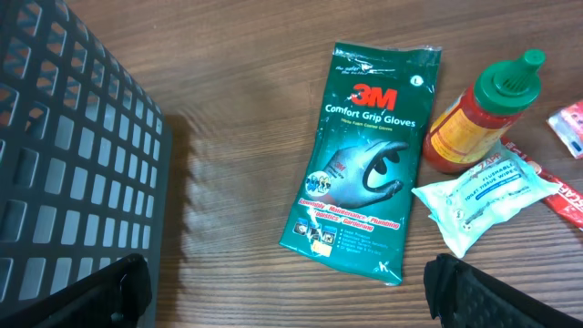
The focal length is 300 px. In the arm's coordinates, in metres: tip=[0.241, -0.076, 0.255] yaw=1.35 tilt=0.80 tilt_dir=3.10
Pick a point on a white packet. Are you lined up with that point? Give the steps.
White packet: pixel (472, 201)
Where the gripper would land, going straight down: (331, 267)
Error right in the image ≈ 0.148 m
Error up in the image ≈ 0.065 m
Image right, in the arm's axes = (cos(yaw), sin(yaw)) = (cos(1.35), sin(1.35)) = (0.219, 0.976)
Image up, in the arm's axes = (-sin(yaw), cos(yaw)) = (-0.976, 0.219)
Move = error right × image right + error up × image up = 0.148 × (0.219, 0.976) + 0.065 × (-0.976, 0.219) = (-0.031, 0.159) m
Target = tip + move = (0.241, -0.076) + (-0.031, 0.159) = (0.210, 0.083) m
Length of the move = √((-0.031)² + 0.159²) = 0.162 m
Lined up (within 0.02 m)? 0.162 ≥ 0.02, so no
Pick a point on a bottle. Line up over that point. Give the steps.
Bottle: pixel (488, 107)
Where the gripper would land, going straight down: (331, 267)
Error right in the image ≈ 0.130 m
Error up in the image ≈ 0.116 m
Image right, in the arm's axes = (cos(yaw), sin(yaw)) = (cos(1.35), sin(1.35)) = (0.219, 0.976)
Image up, in the arm's axes = (-sin(yaw), cos(yaw)) = (-0.976, 0.219)
Move = error right × image right + error up × image up = 0.130 × (0.219, 0.976) + 0.116 × (-0.976, 0.219) = (-0.085, 0.152) m
Target = tip + move = (0.241, -0.076) + (-0.085, 0.152) = (0.156, 0.076) m
Length of the move = √((-0.085)² + 0.152²) = 0.174 m
Lined up to begin with (within 0.02 m)? 0.174 ≥ 0.02, so no
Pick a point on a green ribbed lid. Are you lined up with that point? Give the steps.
Green ribbed lid: pixel (506, 87)
Where the gripper would land, going straight down: (331, 267)
Error right in the image ≈ 0.138 m
Error up in the image ≈ 0.124 m
Image right, in the arm's axes = (cos(yaw), sin(yaw)) = (cos(1.35), sin(1.35)) = (0.219, 0.976)
Image up, in the arm's axes = (-sin(yaw), cos(yaw)) = (-0.976, 0.219)
Move = error right × image right + error up × image up = 0.138 × (0.219, 0.976) + 0.124 × (-0.976, 0.219) = (-0.091, 0.162) m
Target = tip + move = (0.241, -0.076) + (-0.091, 0.162) = (0.150, 0.086) m
Length of the move = √((-0.091)² + 0.162²) = 0.186 m
Lined up (within 0.02 m)? 0.186 ≥ 0.02, so no
